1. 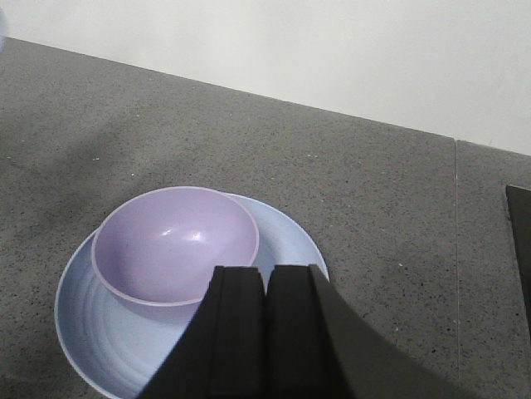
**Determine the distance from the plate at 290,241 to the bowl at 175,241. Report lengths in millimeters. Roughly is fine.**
roughly 113 mm

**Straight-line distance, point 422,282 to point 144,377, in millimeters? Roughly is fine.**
roughly 265 mm

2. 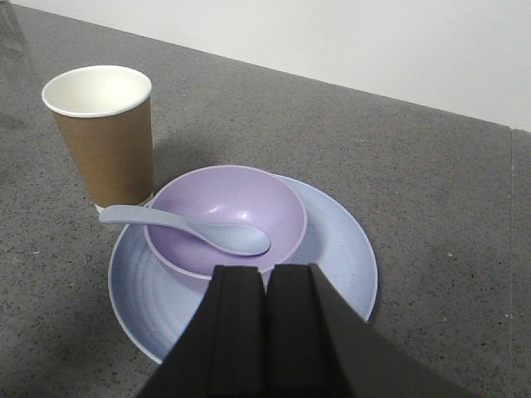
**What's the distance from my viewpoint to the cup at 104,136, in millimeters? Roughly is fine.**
roughly 347 mm

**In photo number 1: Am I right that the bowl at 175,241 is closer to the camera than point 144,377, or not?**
no

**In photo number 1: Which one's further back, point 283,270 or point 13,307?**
point 13,307

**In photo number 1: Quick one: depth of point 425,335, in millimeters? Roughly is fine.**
roughly 358 mm

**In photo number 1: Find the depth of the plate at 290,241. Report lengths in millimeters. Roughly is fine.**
roughly 403 mm

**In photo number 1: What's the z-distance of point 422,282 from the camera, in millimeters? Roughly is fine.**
roughly 403 mm

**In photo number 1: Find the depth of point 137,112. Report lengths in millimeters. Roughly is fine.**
roughly 628 mm

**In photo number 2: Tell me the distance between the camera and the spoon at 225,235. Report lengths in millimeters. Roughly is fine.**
roughly 394 mm

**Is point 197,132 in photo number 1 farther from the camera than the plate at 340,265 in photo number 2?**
yes

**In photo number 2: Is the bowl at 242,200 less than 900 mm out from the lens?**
yes

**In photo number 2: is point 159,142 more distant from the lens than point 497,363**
yes

